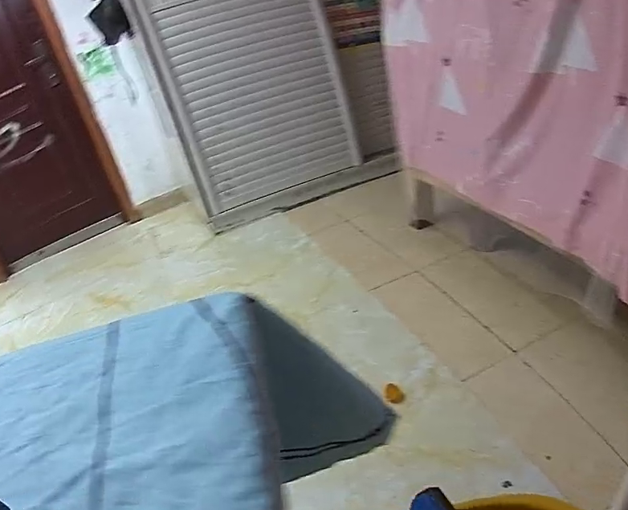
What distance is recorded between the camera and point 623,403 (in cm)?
103.3

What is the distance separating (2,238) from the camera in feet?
7.62

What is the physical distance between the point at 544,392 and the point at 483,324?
0.30 m

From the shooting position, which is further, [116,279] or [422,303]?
[116,279]

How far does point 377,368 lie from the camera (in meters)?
1.30

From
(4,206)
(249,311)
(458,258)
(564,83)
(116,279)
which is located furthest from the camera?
(4,206)

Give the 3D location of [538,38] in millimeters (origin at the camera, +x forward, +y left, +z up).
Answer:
(1102, -599, 579)

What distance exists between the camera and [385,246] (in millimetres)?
1837

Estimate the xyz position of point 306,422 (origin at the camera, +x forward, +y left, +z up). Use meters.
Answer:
(0.372, 0.004, -0.131)

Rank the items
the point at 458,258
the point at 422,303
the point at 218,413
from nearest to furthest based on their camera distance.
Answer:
the point at 218,413
the point at 422,303
the point at 458,258

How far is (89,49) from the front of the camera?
2169mm

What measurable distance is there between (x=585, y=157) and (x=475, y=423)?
705mm

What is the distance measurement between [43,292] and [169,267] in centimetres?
68.0

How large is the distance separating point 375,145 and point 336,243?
74.6cm

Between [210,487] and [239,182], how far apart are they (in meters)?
2.05

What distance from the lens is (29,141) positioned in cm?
223.4

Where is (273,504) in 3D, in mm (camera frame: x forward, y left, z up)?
(174, 13, -96)

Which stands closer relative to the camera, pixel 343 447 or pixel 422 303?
pixel 343 447

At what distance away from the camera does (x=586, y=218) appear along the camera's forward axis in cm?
110.9

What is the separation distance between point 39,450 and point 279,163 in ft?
6.78

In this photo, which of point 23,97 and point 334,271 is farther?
point 23,97

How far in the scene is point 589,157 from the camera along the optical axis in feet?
3.52

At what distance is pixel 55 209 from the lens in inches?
95.26
